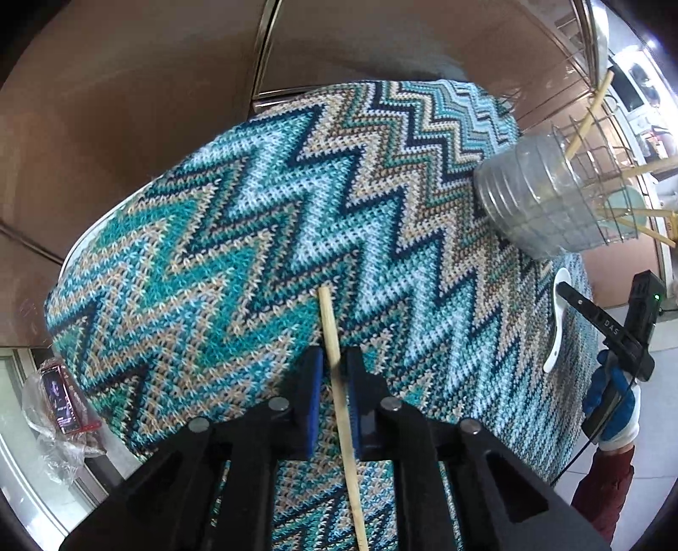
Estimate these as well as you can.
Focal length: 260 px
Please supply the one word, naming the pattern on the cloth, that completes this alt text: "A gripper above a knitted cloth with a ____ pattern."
Zigzag
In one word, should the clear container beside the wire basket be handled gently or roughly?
Gently
Is it the case that the point at x=484, y=286 lies farther from the camera than the wooden chopstick at x=335, y=360? Write 1 for yes and 0 for no.
1
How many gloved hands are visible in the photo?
There is one gloved hand visible.
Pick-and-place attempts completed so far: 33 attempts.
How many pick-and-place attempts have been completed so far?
33 attempts
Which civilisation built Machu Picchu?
The Inca civilisation
